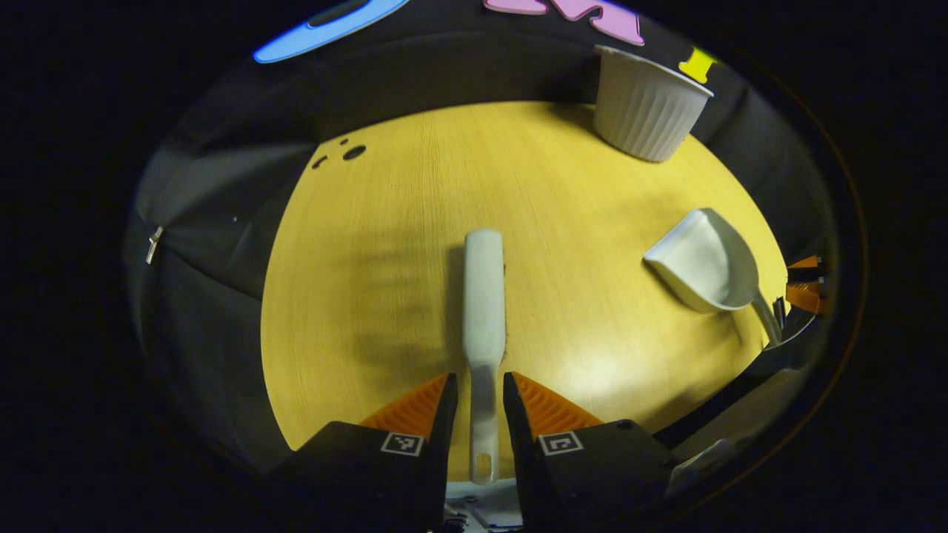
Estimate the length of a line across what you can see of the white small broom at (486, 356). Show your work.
Physical size: about 2.8 cm
Opposite edges: (464, 356), (503, 356)
Size in pixels = 503 - 464 = 39 px
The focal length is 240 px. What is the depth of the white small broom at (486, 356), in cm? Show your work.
Depth = focal length * physical size / size in pixels = 240 * 2.8 / 39 = 17.2 cm
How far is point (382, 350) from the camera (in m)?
0.23
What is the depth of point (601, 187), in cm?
28.6
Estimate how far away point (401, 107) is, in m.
0.36
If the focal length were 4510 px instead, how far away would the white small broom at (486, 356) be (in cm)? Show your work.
Depth = focal length * physical size / size in pixels = 4510 * 2.8 / 39 = 323.8 cm
